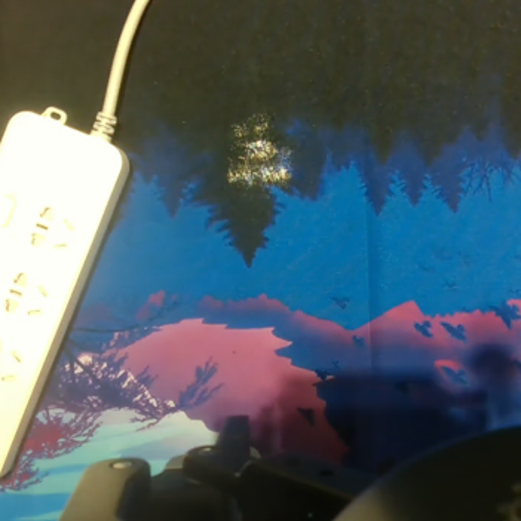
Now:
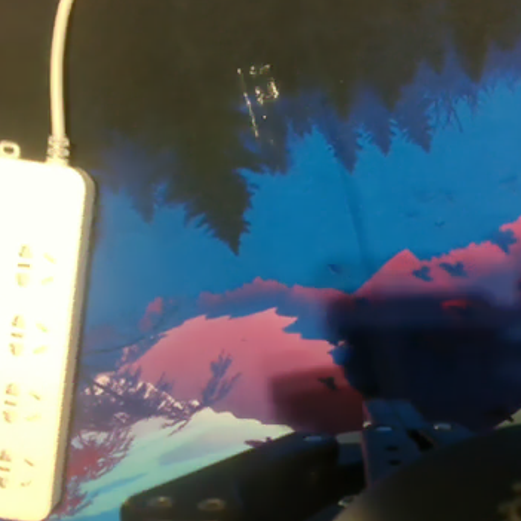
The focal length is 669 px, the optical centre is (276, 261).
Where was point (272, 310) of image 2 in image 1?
[269, 330]
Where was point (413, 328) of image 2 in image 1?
[402, 380]
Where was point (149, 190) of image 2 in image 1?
[179, 185]
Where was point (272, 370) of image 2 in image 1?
[254, 389]
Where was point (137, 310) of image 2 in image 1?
[137, 298]
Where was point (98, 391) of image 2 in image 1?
[78, 369]
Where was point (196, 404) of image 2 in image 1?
[171, 405]
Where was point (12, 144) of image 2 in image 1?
[60, 111]
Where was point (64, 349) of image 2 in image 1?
[58, 317]
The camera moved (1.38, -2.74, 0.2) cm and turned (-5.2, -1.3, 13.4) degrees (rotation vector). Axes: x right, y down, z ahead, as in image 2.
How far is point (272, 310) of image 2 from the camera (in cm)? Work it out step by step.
Same point in image 1: (269, 330)
Lens distortion: small
Corrected for the turn = (269, 330) rotated by (5.2, 1.3, -13.4) degrees = (293, 268)
Disparity in y = 268 − 310 = -42 px
Pixels from centre = 268 − 261 = 7 px
Depth = (focal length × move down − pixels from centre × move ahead) / disparity = (669 × (-2.74) − 7 × 0.2) / (-42) = (-1833.06 − 1.4) / (-42) = -1834.46 / (-42) = 43.7 cm
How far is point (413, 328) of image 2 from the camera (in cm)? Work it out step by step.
Same point in image 1: (402, 380)
Lens distortion: small
Corrected for the turn = (402, 380) rotated by (5.2, 1.3, -13.4) degrees = (433, 285)
Disparity in y = 285 − 328 = -43 px
Pixels from centre = 285 − 261 = 24 px
Depth = (focal length × move down − pixels from centre × move ahead) / disparity = (669 × (-2.74) − 24 × 0.2) / (-43) = (-1833.06 − 4.8) / (-43) = -1837.86 / (-43) = 42.7 cm
